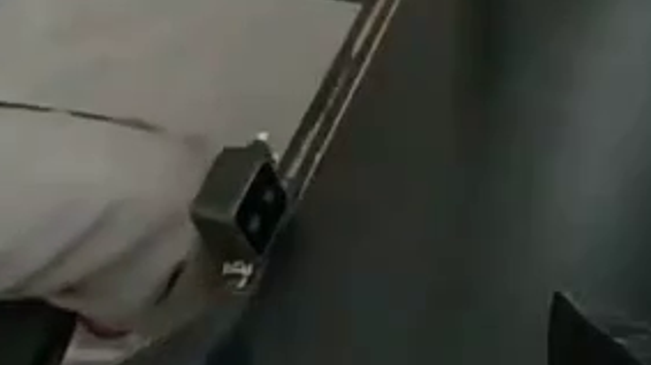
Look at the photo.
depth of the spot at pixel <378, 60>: 48.0 centimeters
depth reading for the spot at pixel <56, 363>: 73.9 centimeters
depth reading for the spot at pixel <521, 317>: 35.8 centimeters
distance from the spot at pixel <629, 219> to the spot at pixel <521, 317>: 7.9 centimeters
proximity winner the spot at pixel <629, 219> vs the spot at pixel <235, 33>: the spot at pixel <629, 219>
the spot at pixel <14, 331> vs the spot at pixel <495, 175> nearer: the spot at pixel <495, 175>
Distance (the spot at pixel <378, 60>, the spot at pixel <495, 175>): 11.7 centimeters
